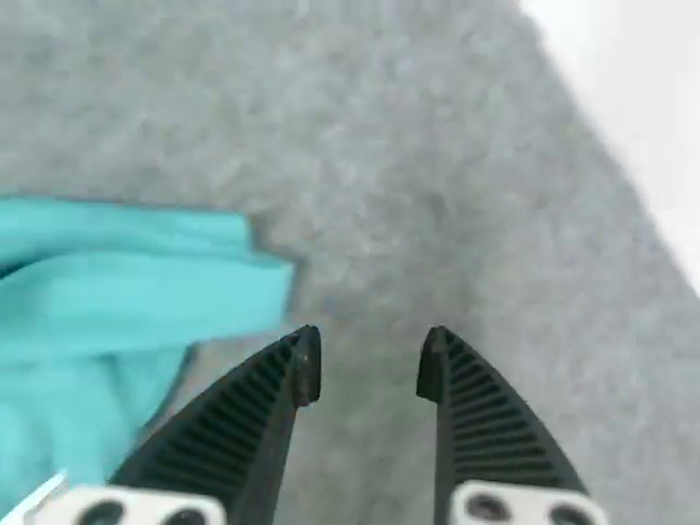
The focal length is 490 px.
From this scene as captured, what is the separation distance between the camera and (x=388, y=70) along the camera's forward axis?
189 mm

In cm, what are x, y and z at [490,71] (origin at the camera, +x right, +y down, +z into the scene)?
(5.5, -8.1, 20.9)

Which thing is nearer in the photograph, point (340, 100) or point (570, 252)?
point (340, 100)

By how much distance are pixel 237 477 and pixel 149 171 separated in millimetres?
108

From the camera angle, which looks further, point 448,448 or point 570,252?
point 570,252

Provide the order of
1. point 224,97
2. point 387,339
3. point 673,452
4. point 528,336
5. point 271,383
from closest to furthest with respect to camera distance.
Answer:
point 271,383 < point 224,97 < point 387,339 < point 528,336 < point 673,452

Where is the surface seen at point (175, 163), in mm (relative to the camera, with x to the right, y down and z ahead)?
(-59, -32, 159)

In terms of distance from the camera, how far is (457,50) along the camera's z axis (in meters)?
0.202

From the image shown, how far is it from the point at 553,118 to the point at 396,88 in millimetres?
82

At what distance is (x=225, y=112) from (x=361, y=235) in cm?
6.4

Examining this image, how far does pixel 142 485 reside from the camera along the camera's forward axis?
0.077 meters

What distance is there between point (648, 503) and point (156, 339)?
26.8 cm

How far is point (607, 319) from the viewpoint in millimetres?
246

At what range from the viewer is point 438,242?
20.3 centimetres

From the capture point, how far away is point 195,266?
16.0 centimetres

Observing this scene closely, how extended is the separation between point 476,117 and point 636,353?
0.151m

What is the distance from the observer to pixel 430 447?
206 millimetres

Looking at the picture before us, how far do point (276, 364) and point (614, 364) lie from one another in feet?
0.662

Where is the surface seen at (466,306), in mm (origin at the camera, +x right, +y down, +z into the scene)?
(45, 19, 210)

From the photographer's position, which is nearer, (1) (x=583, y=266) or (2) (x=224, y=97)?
(2) (x=224, y=97)

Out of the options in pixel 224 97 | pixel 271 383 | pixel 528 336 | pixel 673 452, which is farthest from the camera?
pixel 673 452

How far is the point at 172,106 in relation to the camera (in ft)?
0.516

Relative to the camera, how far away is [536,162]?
0.730 ft
